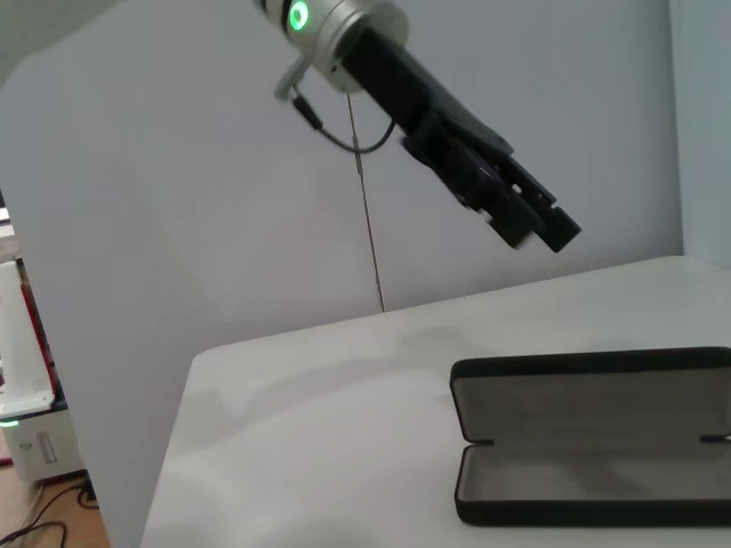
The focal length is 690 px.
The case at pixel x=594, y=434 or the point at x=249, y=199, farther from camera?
The point at x=249, y=199 sits farther back.

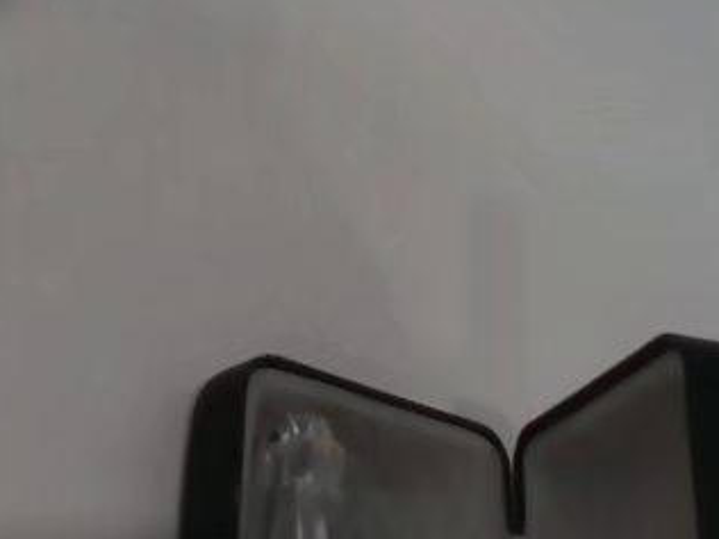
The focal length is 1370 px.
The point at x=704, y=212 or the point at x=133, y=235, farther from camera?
The point at x=704, y=212 sits farther back.

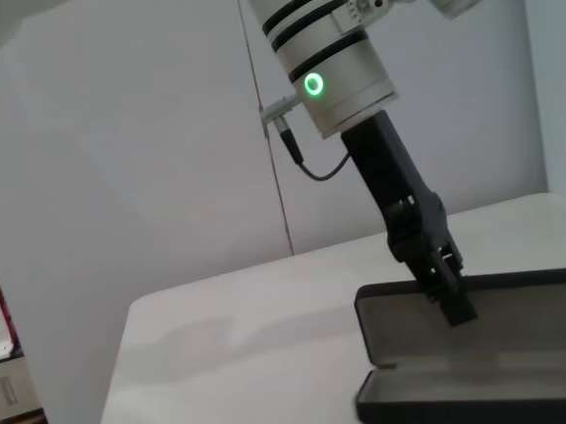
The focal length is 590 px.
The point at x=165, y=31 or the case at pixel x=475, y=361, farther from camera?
The point at x=165, y=31 sits farther back.

